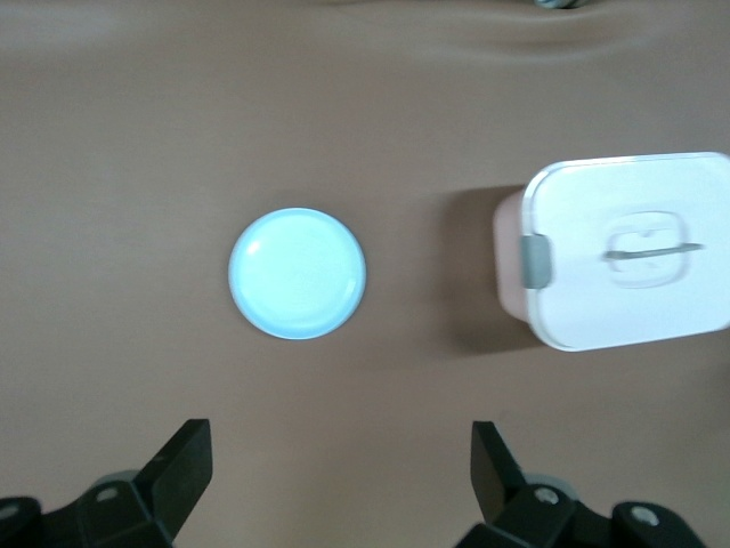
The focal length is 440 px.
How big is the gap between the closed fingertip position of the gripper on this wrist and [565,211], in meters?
0.476

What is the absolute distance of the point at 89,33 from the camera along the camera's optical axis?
58.0cm

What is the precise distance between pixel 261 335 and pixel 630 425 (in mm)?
635

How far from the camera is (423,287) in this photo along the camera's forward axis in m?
0.675

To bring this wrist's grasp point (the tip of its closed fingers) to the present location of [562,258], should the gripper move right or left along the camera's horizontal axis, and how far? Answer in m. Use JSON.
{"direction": "right", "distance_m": 0.250}

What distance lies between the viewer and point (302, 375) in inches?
25.61

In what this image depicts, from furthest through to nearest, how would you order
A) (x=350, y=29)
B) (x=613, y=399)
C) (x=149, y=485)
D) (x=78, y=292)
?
(x=613, y=399) → (x=350, y=29) → (x=78, y=292) → (x=149, y=485)

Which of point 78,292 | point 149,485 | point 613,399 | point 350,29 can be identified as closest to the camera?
point 149,485

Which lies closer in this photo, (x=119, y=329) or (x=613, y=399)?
(x=119, y=329)

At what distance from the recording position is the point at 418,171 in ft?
2.180

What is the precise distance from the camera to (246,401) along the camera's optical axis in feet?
2.096

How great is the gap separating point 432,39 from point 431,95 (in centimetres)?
8.3

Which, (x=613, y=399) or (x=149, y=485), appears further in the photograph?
(x=613, y=399)

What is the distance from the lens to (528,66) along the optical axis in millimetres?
685

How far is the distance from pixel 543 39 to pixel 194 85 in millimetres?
532

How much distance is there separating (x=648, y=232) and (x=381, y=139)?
381 millimetres

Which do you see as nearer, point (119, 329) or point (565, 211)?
point (565, 211)

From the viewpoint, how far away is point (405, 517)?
68.8 cm

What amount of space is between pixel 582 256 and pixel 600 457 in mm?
404

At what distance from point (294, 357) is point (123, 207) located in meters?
0.314

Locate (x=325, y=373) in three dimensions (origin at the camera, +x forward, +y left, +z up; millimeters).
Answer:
(656, 64, -141)

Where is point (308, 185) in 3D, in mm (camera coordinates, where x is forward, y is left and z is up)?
(638, 87, 135)

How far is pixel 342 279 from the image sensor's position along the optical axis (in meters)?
0.646

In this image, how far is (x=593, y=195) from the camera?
1.797 feet

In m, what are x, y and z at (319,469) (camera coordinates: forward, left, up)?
(0.662, 0.073, -0.286)

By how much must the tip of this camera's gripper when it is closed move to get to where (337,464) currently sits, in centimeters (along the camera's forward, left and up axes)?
(50.1, 3.7, -21.7)

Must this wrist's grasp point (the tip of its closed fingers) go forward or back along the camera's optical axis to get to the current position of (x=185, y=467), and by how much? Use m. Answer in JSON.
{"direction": "back", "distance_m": 0.034}
